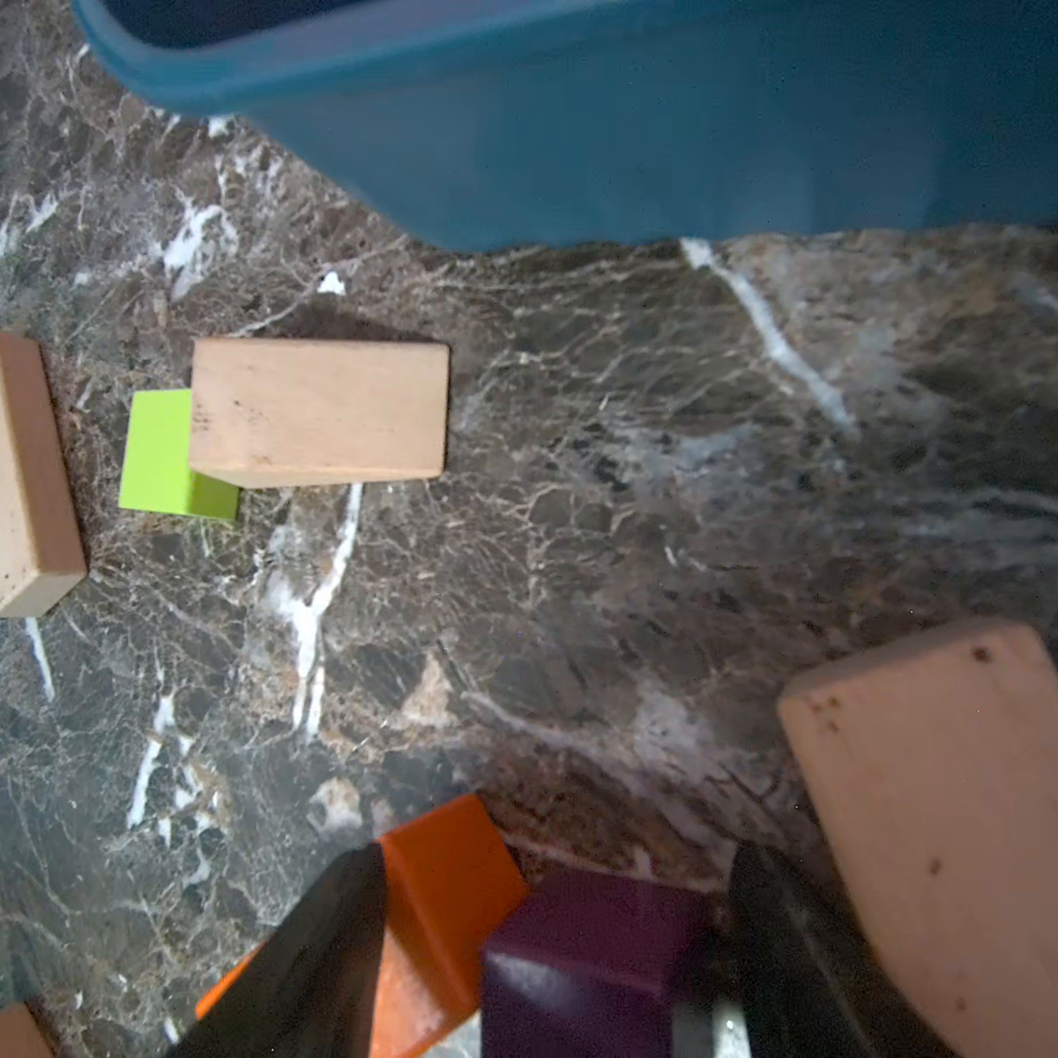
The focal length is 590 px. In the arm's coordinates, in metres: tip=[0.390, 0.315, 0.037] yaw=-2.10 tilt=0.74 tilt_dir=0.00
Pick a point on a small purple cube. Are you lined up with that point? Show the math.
Small purple cube: at (583, 954)
Going straight down, the gripper lands at: (599, 845)
Error right in the picture ~ 0.008 m (as if seen from straight overhead; perspective puts the point's pixel left of the landing spot)
Error up in the picture ~ -0.006 m
Picture right, in the arm's axes = (cos(yaw), sin(yaw)) = (cos(-2.10), sin(-2.10)) = (-0.505, -0.863)
Picture up, in the arm's axes = (-sin(yaw), cos(yaw)) = (0.863, -0.505)
Move = error right * picture right + error up * picture up = 0.008 * (-0.505, -0.863) + (-0.006) * (0.863, -0.505) = (-0.009, -0.004) m
New position = tip + move = (0.390, 0.315) + (-0.009, -0.004) = (0.381, 0.311) m
Distance to move = sqrt((-0.009)**2 + (-0.004)**2) = 0.010 m
Lined up (within 0.02 m)? 0.010 < 0.02, so yes
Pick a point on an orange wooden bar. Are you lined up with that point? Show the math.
Orange wooden bar: at (446, 879)
Going straight down, the gripper lands at: (599, 845)
Error right in the picture ~ -0.019 m
Error up in the picture ~ -0.002 m
Picture right, in the arm's axes = (cos(yaw), sin(yaw)) = (cos(-2.10), sin(-2.10)) = (-0.505, -0.863)
Picture up, in the arm's axes = (-sin(yaw), cos(yaw)) = (0.863, -0.505)
Move = error right * picture right + error up * picture up = -0.019 * (-0.505, -0.863) + (-0.002) * (0.863, -0.505) = (0.008, 0.017) m
New position = tip + move = (0.390, 0.315) + (0.008, 0.017) = (0.398, 0.332) m
Distance to move = sqrt(0.008**2 + 0.017**2) = 0.019 m
Lined up (within 0.02 m)? 0.019 < 0.02, so yes
